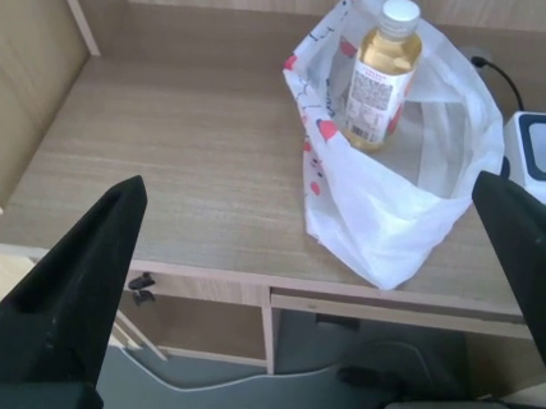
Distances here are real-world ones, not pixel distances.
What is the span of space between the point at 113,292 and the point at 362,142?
0.44m

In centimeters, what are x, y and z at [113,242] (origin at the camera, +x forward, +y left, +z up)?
(10.6, 4.0, -1.0)

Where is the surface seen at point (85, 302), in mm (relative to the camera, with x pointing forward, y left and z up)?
(89, 40, -21)

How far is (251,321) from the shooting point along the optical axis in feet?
3.14

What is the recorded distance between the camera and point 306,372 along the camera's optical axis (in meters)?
1.01

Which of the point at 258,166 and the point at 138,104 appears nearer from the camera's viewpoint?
the point at 258,166

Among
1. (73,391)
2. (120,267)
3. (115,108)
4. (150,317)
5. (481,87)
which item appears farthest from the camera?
(150,317)

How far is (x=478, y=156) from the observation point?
446mm

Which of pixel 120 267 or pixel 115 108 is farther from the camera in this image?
pixel 115 108

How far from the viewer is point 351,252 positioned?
15.95 inches

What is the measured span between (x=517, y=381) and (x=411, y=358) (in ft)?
0.84

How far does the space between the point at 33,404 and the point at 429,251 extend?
385mm

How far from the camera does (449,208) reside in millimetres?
357

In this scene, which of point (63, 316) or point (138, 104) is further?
point (138, 104)

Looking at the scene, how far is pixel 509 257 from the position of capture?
11.1cm

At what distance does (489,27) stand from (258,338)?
2.422 feet

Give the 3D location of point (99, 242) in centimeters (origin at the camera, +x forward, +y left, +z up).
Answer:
(9.9, 4.1, -0.9)

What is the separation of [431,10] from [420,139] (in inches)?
9.70

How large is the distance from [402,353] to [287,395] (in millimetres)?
299

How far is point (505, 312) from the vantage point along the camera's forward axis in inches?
16.62

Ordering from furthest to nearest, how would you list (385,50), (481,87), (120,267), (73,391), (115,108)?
1. (115,108)
2. (481,87)
3. (385,50)
4. (120,267)
5. (73,391)

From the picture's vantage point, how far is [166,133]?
52.4 cm

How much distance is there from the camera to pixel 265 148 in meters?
0.51
